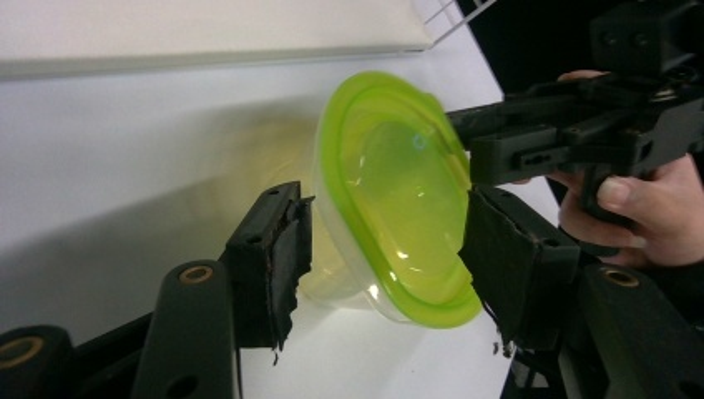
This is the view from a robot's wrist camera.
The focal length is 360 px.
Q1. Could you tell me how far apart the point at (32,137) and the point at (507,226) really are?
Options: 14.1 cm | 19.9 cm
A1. 14.1 cm

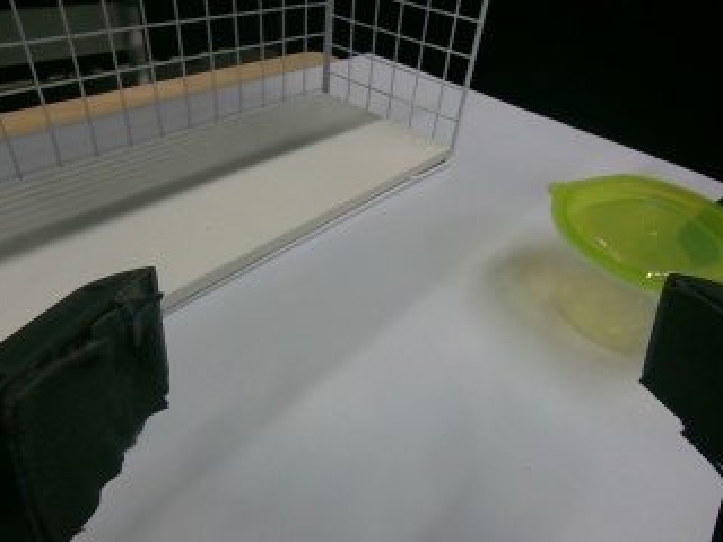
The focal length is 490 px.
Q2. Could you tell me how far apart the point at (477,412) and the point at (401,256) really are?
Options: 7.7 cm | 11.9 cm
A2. 11.9 cm

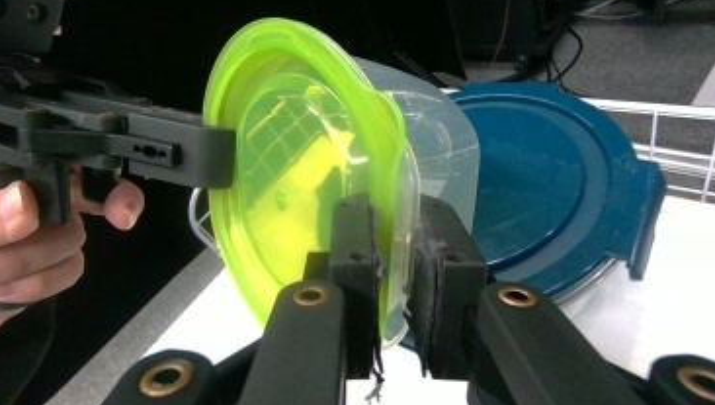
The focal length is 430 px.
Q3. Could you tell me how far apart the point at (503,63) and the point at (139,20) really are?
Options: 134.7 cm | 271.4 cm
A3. 134.7 cm

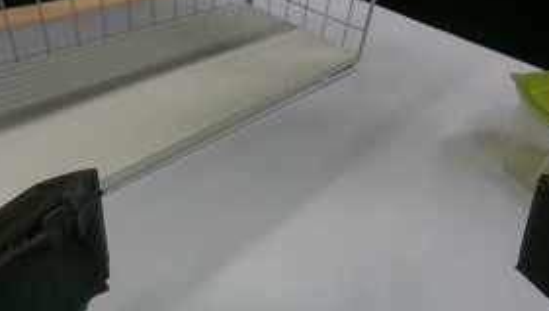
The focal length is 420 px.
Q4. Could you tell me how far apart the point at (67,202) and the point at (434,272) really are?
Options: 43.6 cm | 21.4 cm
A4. 21.4 cm

